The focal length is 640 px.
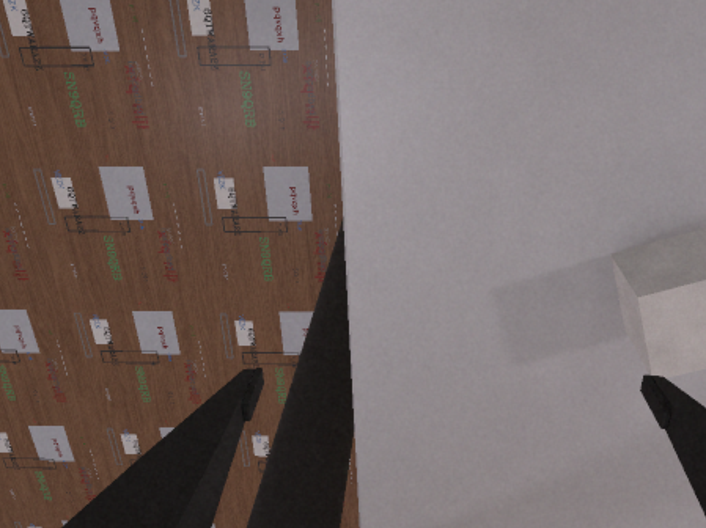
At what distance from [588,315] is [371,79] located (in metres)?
0.207

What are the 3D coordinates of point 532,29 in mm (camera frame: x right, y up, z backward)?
(97, 127, -345)

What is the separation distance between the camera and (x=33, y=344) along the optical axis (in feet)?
5.205

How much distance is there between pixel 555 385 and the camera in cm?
44.0

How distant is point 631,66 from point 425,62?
0.374 ft

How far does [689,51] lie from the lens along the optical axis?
1.119ft

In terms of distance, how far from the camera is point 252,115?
1.296m

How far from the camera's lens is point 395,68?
0.362 meters

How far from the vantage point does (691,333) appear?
0.348m

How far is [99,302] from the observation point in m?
1.517

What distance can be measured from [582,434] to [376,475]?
6.30 inches

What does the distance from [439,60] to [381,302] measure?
0.516 feet

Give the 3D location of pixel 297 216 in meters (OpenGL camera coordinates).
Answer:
(-0.115, 0.101, -1.377)

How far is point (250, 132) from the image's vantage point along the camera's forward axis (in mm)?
1311

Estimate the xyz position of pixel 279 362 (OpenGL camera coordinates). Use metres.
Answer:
(-0.176, -0.237, -1.541)

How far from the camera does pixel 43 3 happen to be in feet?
4.102
